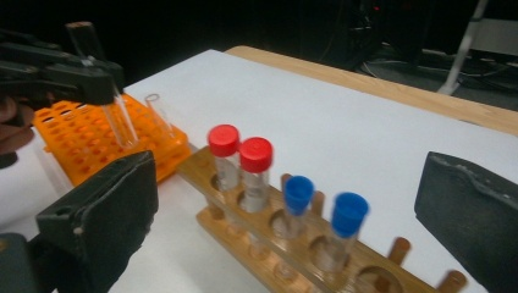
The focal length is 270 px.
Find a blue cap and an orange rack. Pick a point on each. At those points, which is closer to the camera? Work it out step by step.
Blue cap: at (351, 205), depth ≈ 12.9 cm
Orange rack: at (71, 125), depth ≈ 36.3 cm
Compare the depths: 12.9 < 36.3
Closer: blue cap
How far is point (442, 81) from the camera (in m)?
1.653
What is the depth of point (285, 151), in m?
0.347
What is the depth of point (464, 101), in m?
0.426
